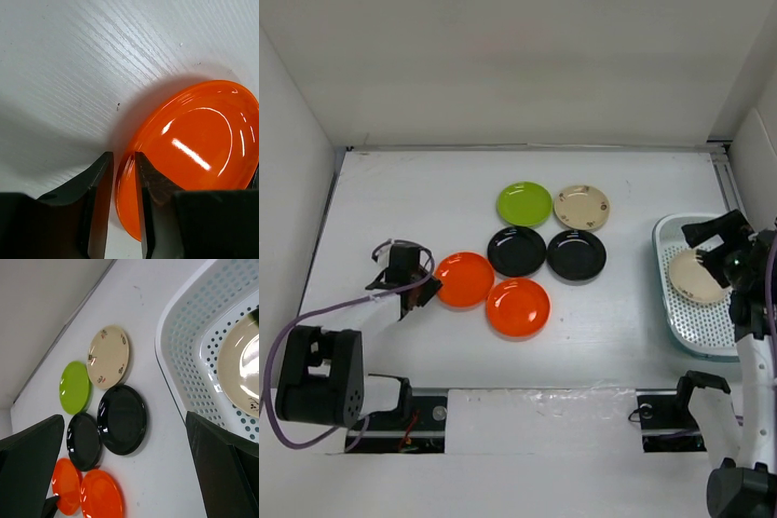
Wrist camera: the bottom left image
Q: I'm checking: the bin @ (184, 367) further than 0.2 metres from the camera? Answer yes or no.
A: Yes
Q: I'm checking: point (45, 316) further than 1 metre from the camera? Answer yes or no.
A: No
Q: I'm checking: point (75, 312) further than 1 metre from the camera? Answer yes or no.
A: No
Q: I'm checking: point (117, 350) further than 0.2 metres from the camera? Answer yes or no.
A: Yes
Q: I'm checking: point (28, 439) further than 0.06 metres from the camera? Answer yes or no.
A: Yes
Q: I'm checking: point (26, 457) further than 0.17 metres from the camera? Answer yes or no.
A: No
